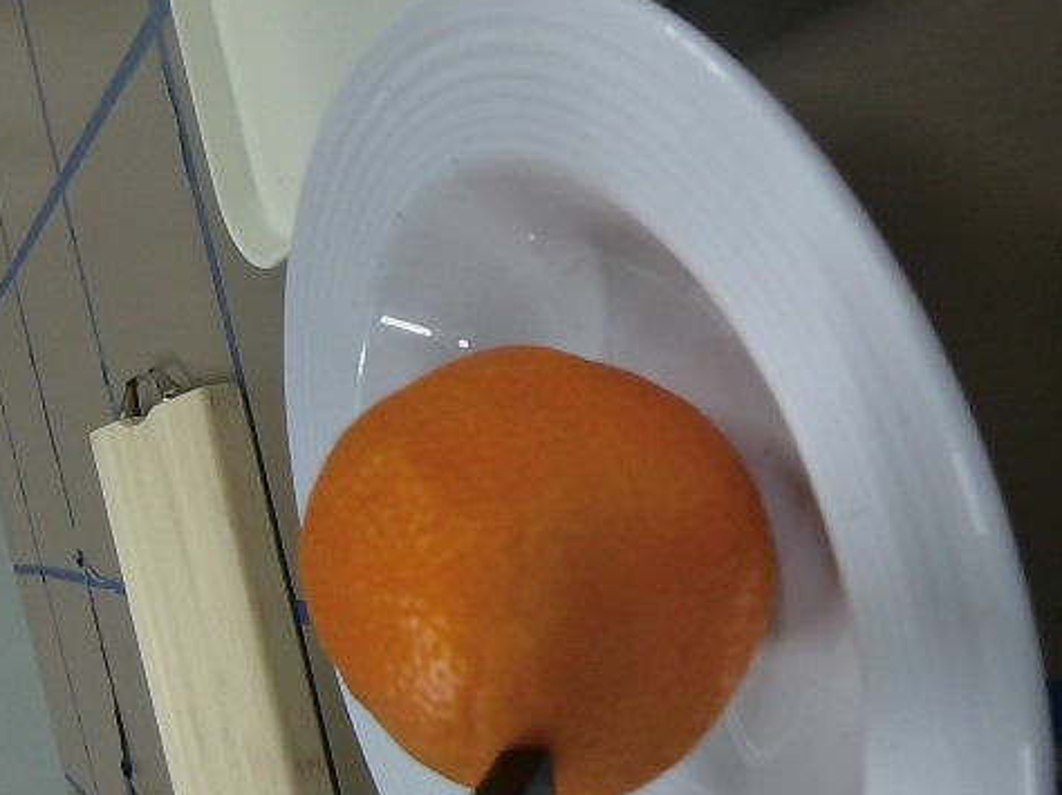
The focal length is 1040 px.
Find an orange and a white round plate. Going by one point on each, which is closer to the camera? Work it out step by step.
Orange: pixel (536, 549), depth ≈ 14.2 cm
White round plate: pixel (547, 169), depth ≈ 16.9 cm
Compare the depths: 14.2 < 16.9
Closer: orange
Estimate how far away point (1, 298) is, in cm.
82.7
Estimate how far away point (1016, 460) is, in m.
0.144
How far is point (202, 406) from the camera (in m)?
0.407
